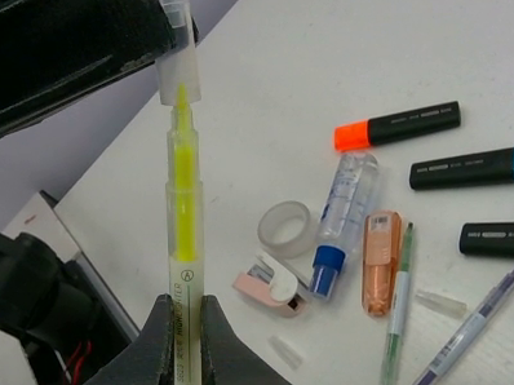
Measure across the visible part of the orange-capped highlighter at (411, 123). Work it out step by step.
Actual size ≈ 10.4 cm
Opposite edges: (333, 140), (460, 114)
Apparent size = √((460 − 333)² + (140 − 114)²) = 130 px
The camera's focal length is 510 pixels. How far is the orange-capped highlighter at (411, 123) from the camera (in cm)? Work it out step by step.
Depth = focal length × actual size / apparent size = 510 × 10.4 / 130 = 40.8 cm
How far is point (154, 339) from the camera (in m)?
0.112
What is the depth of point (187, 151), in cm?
12.5
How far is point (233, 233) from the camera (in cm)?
50.1
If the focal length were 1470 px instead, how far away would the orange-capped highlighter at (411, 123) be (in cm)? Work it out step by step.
Depth = focal length × actual size / apparent size = 1470 × 10.4 / 130 = 117.6 cm
